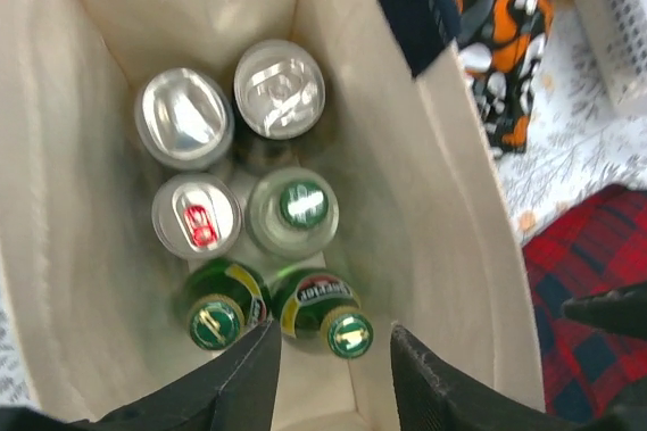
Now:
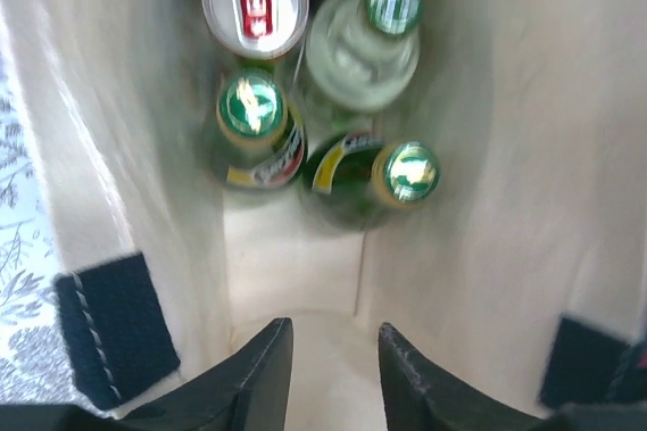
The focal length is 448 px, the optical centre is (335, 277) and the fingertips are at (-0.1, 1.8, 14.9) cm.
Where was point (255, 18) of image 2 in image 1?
[200, 229]
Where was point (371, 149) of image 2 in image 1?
[320, 302]
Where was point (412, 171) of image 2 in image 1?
[351, 336]
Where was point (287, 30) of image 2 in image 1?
[228, 231]
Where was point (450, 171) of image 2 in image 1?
[391, 293]
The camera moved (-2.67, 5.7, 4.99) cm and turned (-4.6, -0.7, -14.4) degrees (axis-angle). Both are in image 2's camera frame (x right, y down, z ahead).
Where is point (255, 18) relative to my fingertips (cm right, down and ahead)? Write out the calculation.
Match in image 1: (200, 229)
Lens distortion: small
Without the rotation = (200, 229) rotated by (4.6, 0.7, 14.4) degrees = (225, 161)
Disparity in y = 161 - 18 = 143 px
Pixels from centre = 161 - 277 = -116 px
Depth = (focal length * move down - pixels from centre * move ahead) / disparity = (448 * 5.7 - (-116) * 4.99) / 143 = (2553.6 - (-578.84)) / 143 = 3132.44 / 143 = 21.9 cm
Right of the camera ~ -4.0 cm
Down from the camera ~ -12.8 cm
Offset = (right, down, depth) - fingertips = (-4.0, -12.8, 21.9) - (-0.1, 1.8, 14.9) = (-3.9, -14.6, 7.0) cm
If I closed now, would that point be between the fingertips? no
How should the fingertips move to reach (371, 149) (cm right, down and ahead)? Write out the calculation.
Match in image 1: (320, 302)
Lens distortion: small
Without the rotation = (320, 302) rotated by (4.6, 0.7, 14.4) degrees = (324, 263)
Disparity in y = 263 - 149 = 114 px
Pixels from centre = 263 - 277 = -14 px
Depth = (focal length * move down - pixels from centre * move ahead) / disparity = (448 * 5.7 - (-14) * 4.99) / 114 = (2553.6 - (-69.86)) / 114 = 2623.46 / 114 = 23.0 cm
Right of the camera = (x - centre x) * depth / focal length = (371 - 335) * 23.0 / 448 = 1.8 cm
Down from the camera = (y - centre y) * depth / focal length = (149 - 277) * 23.0 / 448 = -6.6 cm
Offset = (right, down, depth) - fingertips = (1.8, -6.6, 23.0) - (-0.1, 1.8, 14.9) = (1.9, -8.4, 8.1) cm
If I closed now, would that point be between the fingertips? no
